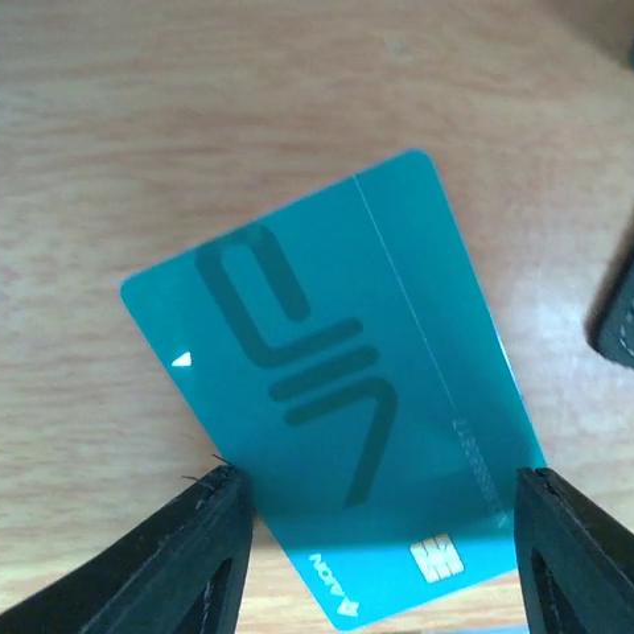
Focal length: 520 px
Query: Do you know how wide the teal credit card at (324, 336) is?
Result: Something like 5.1 cm.
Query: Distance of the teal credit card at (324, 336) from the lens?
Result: About 8.4 cm from the camera.
